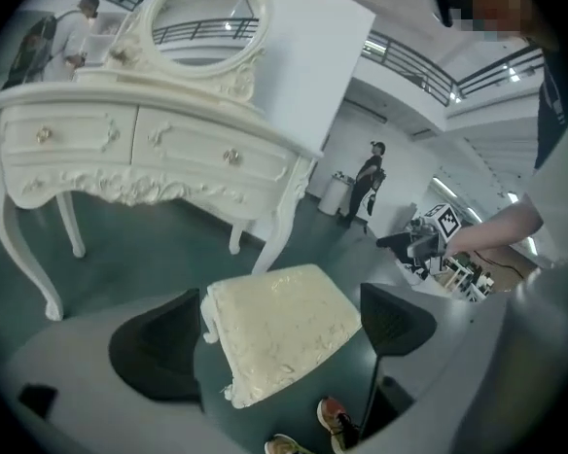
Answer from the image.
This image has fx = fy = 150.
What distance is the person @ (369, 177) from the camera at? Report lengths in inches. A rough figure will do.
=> About 88 in.
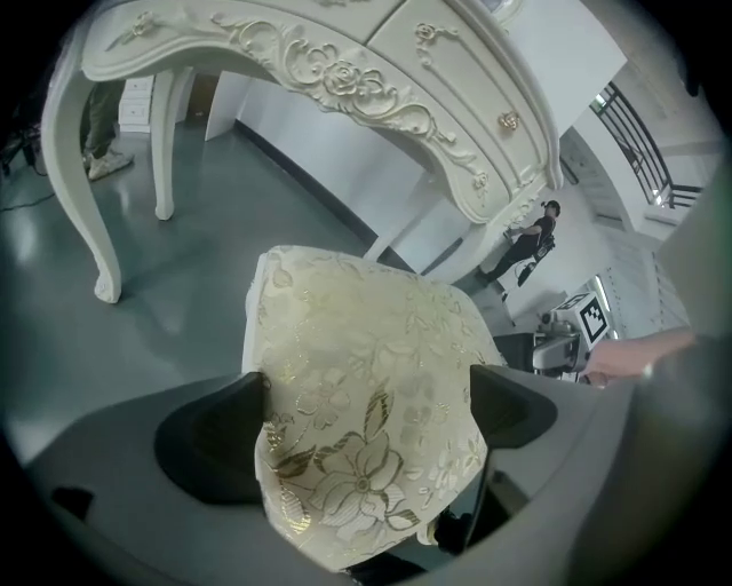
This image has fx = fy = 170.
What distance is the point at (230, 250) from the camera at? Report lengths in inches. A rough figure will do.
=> About 22 in.
